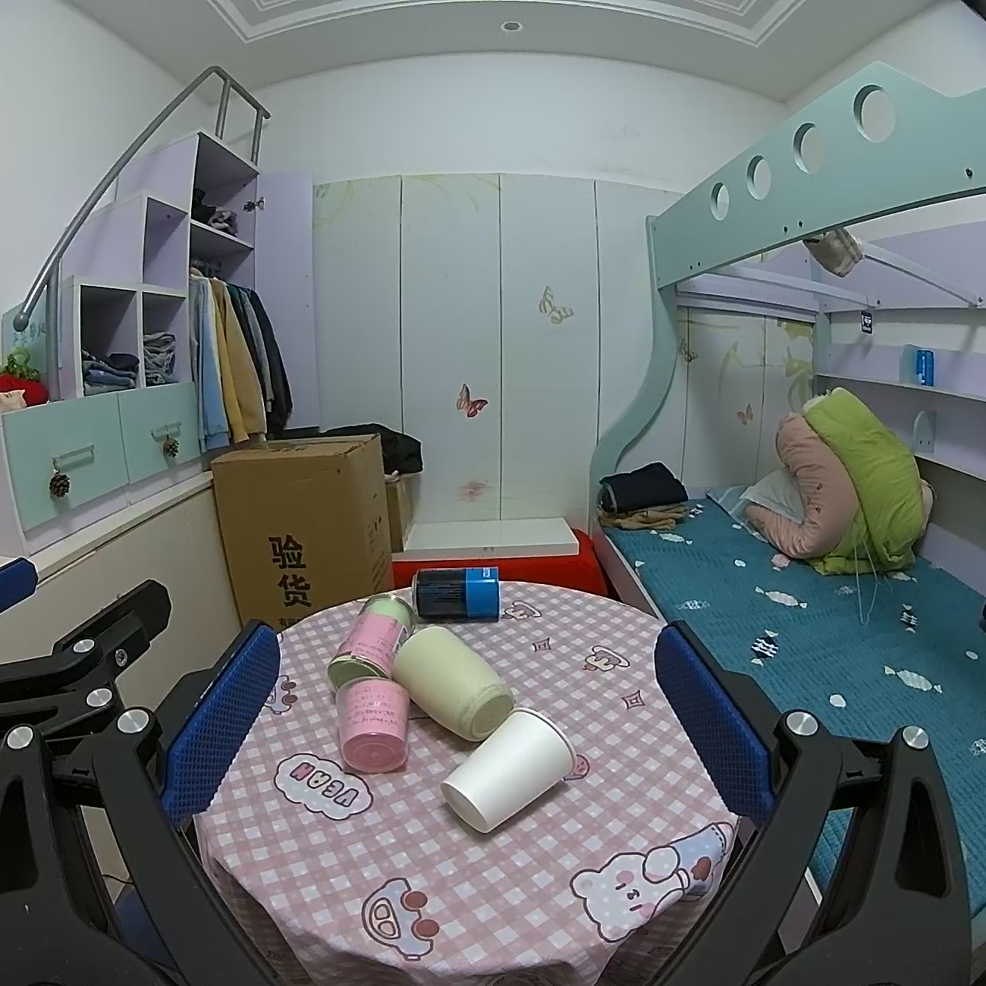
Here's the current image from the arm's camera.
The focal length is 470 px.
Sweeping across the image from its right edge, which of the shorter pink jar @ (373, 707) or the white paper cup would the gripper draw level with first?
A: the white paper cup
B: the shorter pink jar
A: the white paper cup
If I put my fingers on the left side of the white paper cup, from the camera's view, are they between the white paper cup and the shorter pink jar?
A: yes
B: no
A: yes
